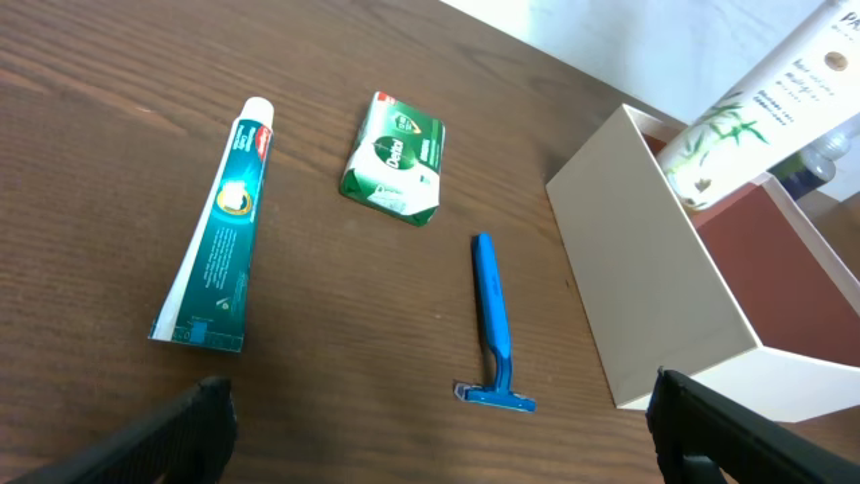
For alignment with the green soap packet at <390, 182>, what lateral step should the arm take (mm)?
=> left 25 mm
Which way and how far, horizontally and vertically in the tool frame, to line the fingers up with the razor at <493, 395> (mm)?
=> right 30 mm, then down 92 mm
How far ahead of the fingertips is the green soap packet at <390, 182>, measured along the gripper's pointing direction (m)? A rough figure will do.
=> around 0.17 m
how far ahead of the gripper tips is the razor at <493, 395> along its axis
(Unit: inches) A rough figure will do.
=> around 4 in
